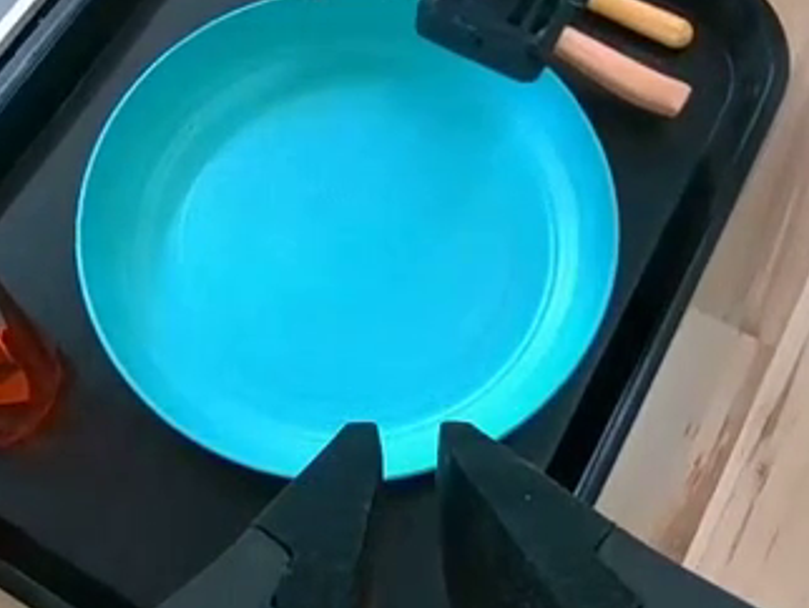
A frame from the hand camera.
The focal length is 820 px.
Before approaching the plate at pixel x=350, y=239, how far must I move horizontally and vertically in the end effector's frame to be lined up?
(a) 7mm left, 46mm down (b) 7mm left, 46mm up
a

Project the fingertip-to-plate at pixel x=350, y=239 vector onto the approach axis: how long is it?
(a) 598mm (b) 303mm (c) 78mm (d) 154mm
b

